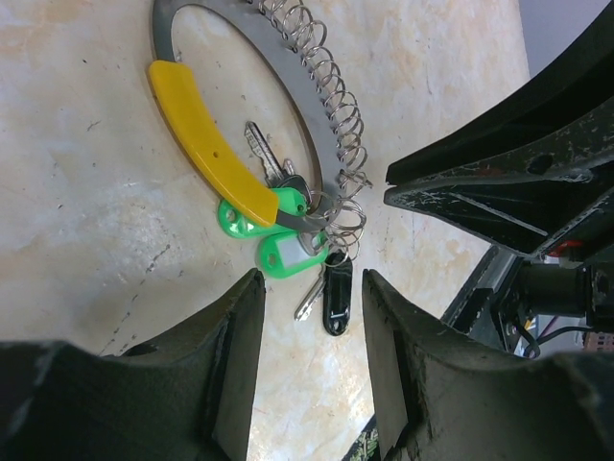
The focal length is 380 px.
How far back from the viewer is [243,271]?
17.5 cm

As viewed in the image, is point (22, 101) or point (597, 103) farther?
point (597, 103)

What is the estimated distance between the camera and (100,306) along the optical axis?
0.428ft

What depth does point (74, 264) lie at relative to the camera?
12.5 cm

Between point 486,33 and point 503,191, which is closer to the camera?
point 503,191

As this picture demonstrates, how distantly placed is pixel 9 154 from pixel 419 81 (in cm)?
28.5

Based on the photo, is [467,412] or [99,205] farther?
[99,205]

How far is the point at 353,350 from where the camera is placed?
9.11 inches

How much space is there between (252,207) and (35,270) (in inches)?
3.21

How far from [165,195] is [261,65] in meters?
0.085

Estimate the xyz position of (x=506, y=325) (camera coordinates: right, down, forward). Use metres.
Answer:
(0.213, 0.103, 0.408)

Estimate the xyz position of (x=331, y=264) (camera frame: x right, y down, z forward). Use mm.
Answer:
(11, 19, 215)

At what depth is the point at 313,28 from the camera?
216mm

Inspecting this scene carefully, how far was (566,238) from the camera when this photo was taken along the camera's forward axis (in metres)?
0.165

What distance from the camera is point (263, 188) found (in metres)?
0.172

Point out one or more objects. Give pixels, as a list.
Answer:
- keyring (207, 144)

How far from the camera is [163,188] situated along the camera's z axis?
14.8cm

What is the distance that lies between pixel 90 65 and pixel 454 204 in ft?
0.543
